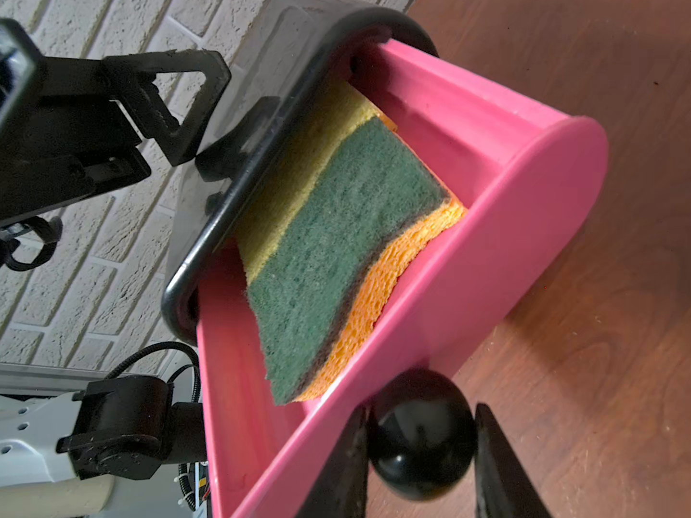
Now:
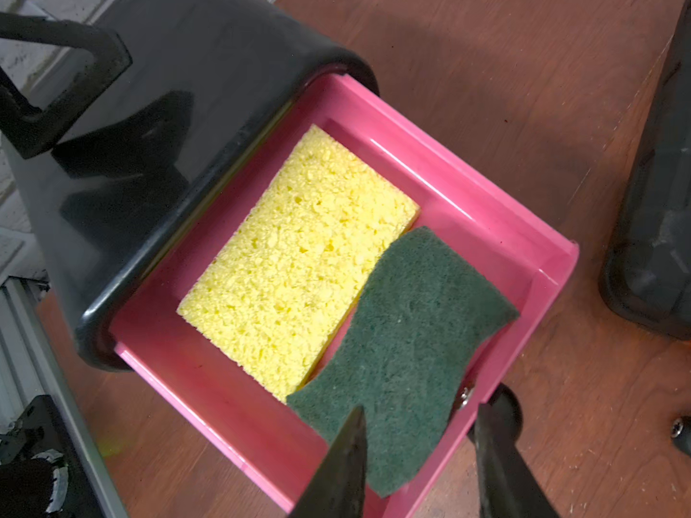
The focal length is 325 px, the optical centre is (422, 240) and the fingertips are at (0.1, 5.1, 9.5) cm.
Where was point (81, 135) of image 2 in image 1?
[211, 143]
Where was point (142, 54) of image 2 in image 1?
[250, 70]
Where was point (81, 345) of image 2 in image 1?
[168, 318]
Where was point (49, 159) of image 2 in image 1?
[196, 167]
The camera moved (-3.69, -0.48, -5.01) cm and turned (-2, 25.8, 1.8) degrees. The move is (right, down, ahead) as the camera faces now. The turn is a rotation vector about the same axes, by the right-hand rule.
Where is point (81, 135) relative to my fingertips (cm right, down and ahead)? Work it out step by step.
In image 1: (211, 143)
Lens distortion: small
Without the rotation = (211, 143) rotated by (2, -25.8, -1.8) degrees = (-129, 79)
Shift in x = -129 - 81 = -210 px
Pixels from centre = -129 - 422 = -551 px
Depth = (focal length * move right - pixels from centre * move ahead) / shift = (325 * (-3.69) - (-551) * (-5.01)) / (-210) = (-1199.25 - 2760.51) / (-210) = -3959.76 / (-210) = 18.9 cm
Right of the camera ~ -19.9 cm
Down from the camera ~ -5.7 cm
Offset = (right, down, depth) - fingertips = (-19.9, -5.7, 18.9) - (0.1, 5.1, 9.5) = (-20.0, -10.8, 9.4) cm
If I closed now, would that point be between the fingertips? no
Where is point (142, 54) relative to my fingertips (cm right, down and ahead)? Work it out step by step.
In image 1: (250, 70)
Lens distortion: small
Without the rotation = (250, 70) rotated by (2, -25.8, -1.8) degrees = (-41, -25)
Shift in x = -41 - 142 = -183 px
Pixels from centre = -41 - 422 = -463 px
Depth = (focal length * move right - pixels from centre * move ahead) / shift = (325 * (-3.69) - (-463) * (-5.01)) / (-183) = (-1199.25 - 2319.63) / (-183) = -3518.88 / (-183) = 19.2 cm
Right of the camera ~ -16.6 cm
Down from the camera ~ -10.3 cm
Offset = (right, down, depth) - fingertips = (-16.6, -10.3, 19.2) - (0.1, 5.1, 9.5) = (-16.7, -15.4, 9.7) cm
If I closed now, would that point be between the fingertips? no
